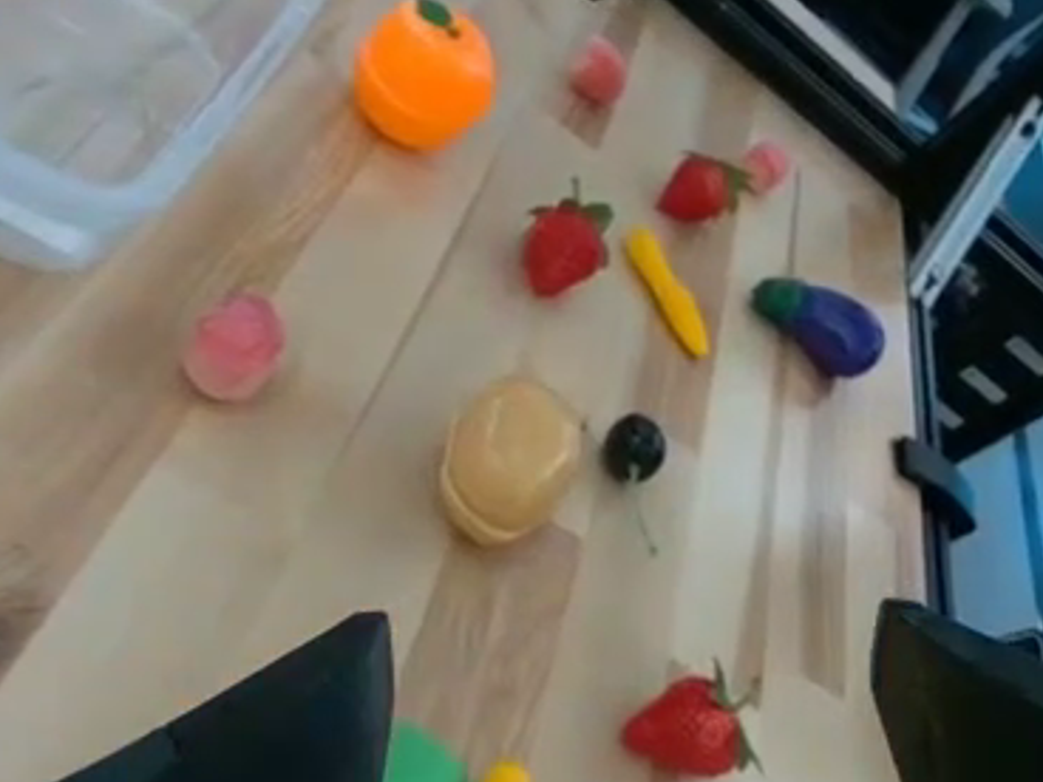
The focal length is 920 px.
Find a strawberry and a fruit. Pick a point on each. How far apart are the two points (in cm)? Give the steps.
Strawberry: pixel (684, 732), depth ≈ 28.5 cm
Fruit: pixel (701, 191), depth ≈ 46.1 cm
Gap in the image plane ≈ 22.8 cm
Depth gap = 46.1 - 28.5 = 17.6 cm
Distance = √(gap in the image plane² + depth gap²) = √(22.8² + 17.6²) = 28.8 cm
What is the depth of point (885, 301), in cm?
57.3
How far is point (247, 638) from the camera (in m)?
0.243
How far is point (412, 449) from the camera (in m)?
0.304
